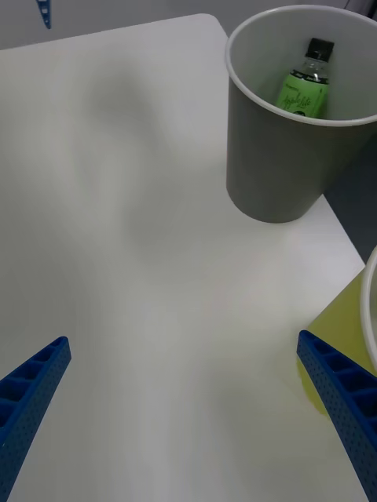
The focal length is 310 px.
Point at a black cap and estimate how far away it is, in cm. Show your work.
Position in the image: (320, 49)
Edges: (309, 46), (330, 53)
Span in the image = sqrt((330 - 309)^2 + (53 - 46)^2) = 22 px
Real span ≈ 2.9 cm
Depth = focal length * real span / span in the image = 310 * 2.9 / 22 = 40.9 cm
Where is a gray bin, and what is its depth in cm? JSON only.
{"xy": [272, 165], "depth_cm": 38.0}
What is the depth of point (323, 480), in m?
0.360
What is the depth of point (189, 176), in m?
0.558
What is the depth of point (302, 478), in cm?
36.2
